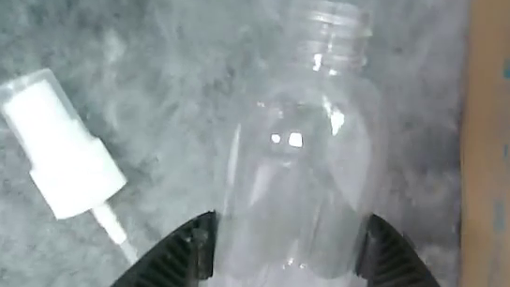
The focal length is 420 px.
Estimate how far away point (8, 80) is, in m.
0.143
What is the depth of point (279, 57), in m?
0.141
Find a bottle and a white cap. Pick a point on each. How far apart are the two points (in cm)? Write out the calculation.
Bottle: pixel (308, 147), depth ≈ 13.4 cm
White cap: pixel (75, 173), depth ≈ 14.2 cm
Offset across the image ≈ 7.7 cm
Depth offset = 14.2 − 13.4 = 0.8 cm
Straight-line distance = √(offset across the image² + depth offset²) = √(7.7² + 0.8²) = 7.7 cm
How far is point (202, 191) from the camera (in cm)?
16.4
